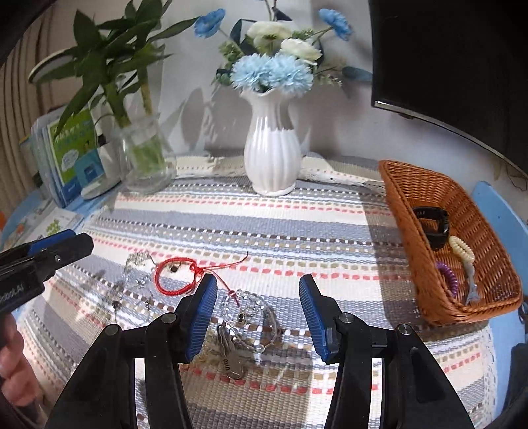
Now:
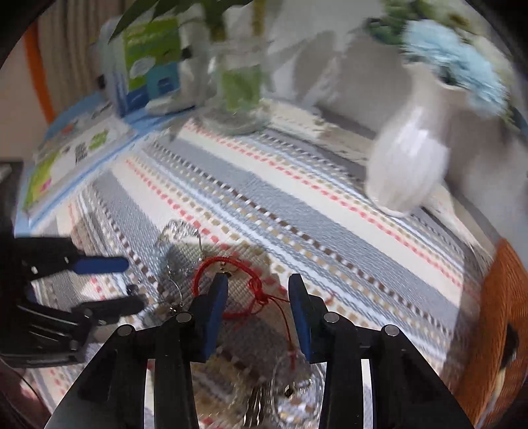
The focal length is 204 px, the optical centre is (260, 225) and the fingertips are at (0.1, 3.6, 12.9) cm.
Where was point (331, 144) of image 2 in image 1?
[222, 171]
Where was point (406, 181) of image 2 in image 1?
[270, 168]
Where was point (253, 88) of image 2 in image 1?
[157, 154]
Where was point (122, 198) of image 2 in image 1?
[90, 258]
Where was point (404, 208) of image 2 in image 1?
[283, 185]
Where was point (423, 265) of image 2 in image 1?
[315, 213]
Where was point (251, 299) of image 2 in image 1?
[193, 275]
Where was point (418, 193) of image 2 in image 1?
[283, 171]
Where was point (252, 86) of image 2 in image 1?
[156, 152]
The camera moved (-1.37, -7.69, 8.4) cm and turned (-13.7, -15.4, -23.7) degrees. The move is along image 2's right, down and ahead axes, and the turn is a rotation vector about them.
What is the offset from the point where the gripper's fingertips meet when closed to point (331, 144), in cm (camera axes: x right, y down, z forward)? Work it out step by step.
Match in image 1: (222, 171)
Lens distortion: too large to triangulate
Depth ~ 27.8 cm
Right of the camera ~ 10.8 cm
Down from the camera ~ -12.2 cm
From the fingertips = (right, down, depth) - fingertips = (10.8, -12.2, 27.8) - (0.1, 3.6, 12.9) = (10.7, -15.8, 14.9) cm
Between the fingers? no
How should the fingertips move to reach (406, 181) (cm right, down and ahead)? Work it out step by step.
Match in image 1: (270, 168)
Lens distortion: too large to triangulate
Depth ~ 16.3 cm
Right of the camera ~ 14.7 cm
Down from the camera ~ -4.4 cm
From the fingertips = (right, down, depth) - fingertips = (14.7, -4.4, 16.3) - (0.1, 3.6, 12.9) = (14.6, -8.0, 3.4) cm
Between the fingers? no
